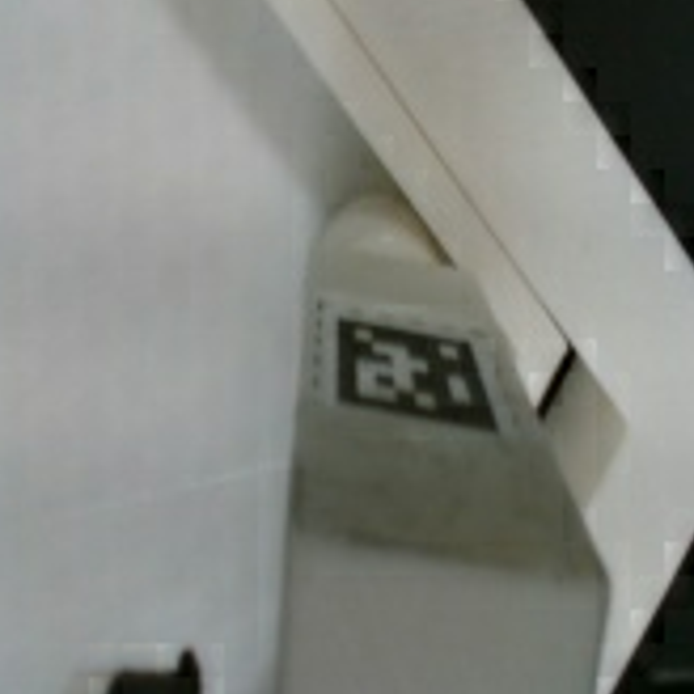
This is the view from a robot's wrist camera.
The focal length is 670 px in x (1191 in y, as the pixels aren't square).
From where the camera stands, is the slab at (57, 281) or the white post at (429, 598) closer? The white post.
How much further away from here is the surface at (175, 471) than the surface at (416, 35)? About 42 mm.
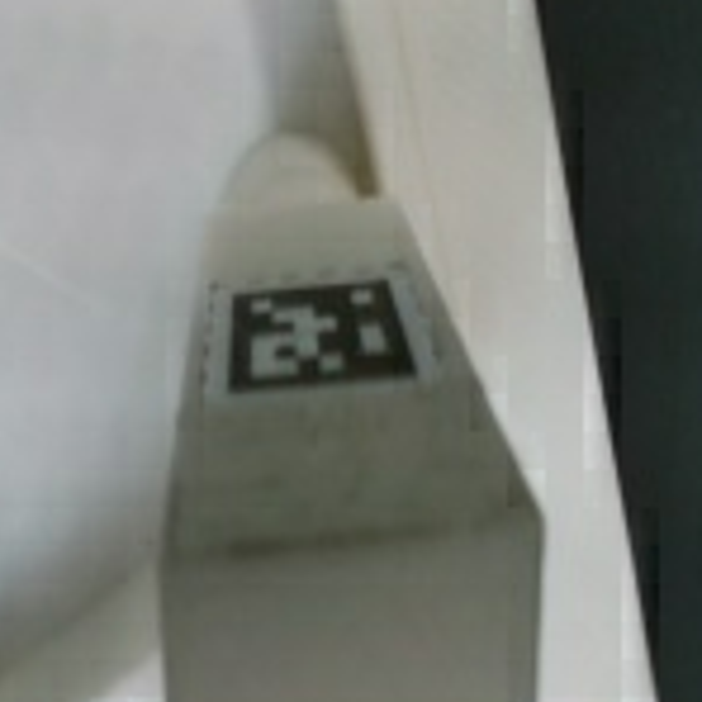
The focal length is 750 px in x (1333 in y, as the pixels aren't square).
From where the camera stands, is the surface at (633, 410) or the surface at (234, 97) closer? The surface at (234, 97).
